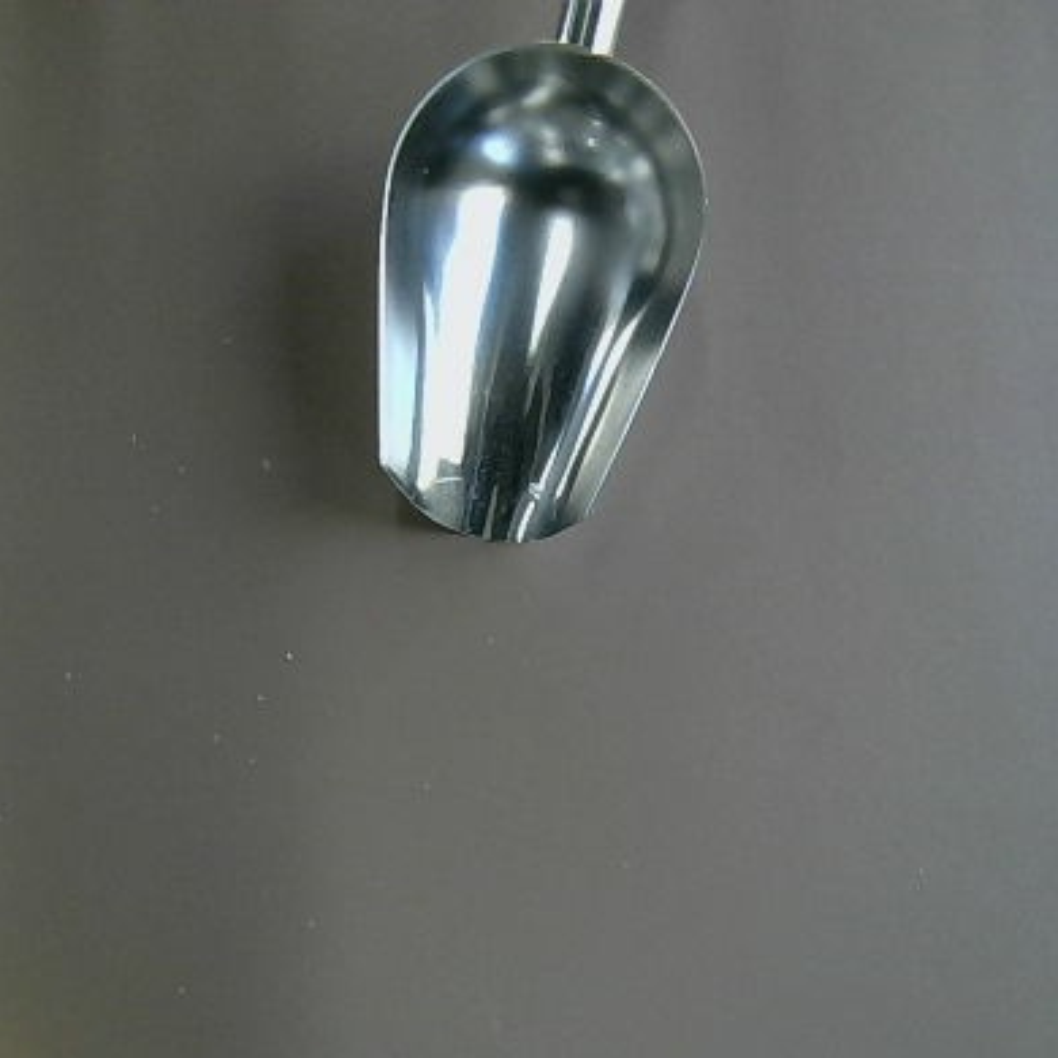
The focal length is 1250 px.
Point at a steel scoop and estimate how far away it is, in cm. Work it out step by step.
Position in the image: (546, 188)
Edges: (381, 269), (693, 269)
Span in the image = 693 - 381 = 312 px
Real span ≈ 9.5 cm
Distance from the camera = focal length · real span / span in the image = 1250 · 9.5 / 312 = 38.1 cm
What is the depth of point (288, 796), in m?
0.404
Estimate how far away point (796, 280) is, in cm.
41.9
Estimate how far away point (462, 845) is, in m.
0.406
